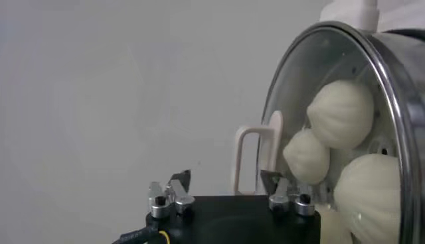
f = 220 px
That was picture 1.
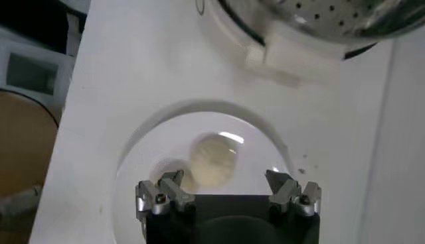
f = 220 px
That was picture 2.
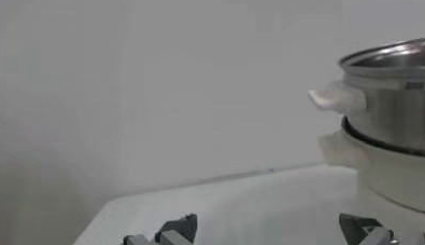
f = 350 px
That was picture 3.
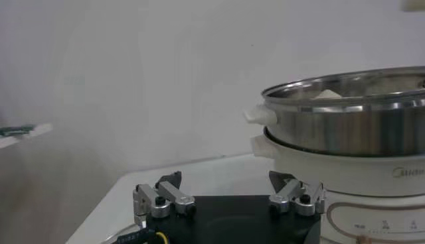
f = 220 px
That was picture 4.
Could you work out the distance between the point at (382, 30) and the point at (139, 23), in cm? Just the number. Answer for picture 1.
49.4
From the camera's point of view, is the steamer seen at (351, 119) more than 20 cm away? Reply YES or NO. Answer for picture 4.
YES
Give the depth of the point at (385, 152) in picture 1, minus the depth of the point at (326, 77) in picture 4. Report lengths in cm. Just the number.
-25.9
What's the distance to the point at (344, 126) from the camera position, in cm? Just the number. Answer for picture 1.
22.7
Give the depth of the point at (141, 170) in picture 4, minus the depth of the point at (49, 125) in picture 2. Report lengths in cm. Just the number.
-11.7
